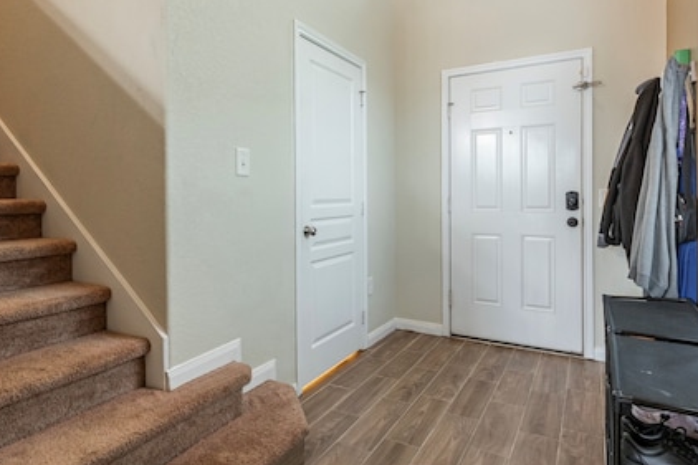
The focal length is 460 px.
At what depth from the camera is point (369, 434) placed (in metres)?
2.27

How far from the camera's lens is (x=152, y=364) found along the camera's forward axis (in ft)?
6.03

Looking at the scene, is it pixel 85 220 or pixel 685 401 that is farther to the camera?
pixel 85 220

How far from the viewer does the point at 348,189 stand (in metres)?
3.11

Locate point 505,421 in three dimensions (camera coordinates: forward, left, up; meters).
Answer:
(2.39, -0.77, -0.93)

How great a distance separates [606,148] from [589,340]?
1.27 meters

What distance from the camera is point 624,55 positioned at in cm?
295

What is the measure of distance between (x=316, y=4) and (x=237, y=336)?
1.99 metres

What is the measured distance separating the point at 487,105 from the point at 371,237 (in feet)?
4.24

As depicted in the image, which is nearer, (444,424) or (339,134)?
(444,424)

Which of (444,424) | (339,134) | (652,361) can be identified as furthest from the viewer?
(339,134)

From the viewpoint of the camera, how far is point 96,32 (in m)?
1.92

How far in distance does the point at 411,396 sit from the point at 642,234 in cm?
143

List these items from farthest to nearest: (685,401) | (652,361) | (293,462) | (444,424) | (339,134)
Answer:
(339,134) > (444,424) > (293,462) > (652,361) > (685,401)

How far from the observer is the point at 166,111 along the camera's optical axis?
1.77 metres

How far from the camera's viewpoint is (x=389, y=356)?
326 cm

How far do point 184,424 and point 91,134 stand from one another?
1284 mm

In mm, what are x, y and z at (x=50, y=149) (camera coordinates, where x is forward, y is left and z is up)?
(2139, 1438, 401)

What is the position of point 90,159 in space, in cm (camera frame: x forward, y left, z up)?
(200, 116, 33)

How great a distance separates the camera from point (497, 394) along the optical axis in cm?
268

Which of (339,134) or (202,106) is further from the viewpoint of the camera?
(339,134)

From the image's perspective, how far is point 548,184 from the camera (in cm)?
321

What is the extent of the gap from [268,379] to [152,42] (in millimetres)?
1681
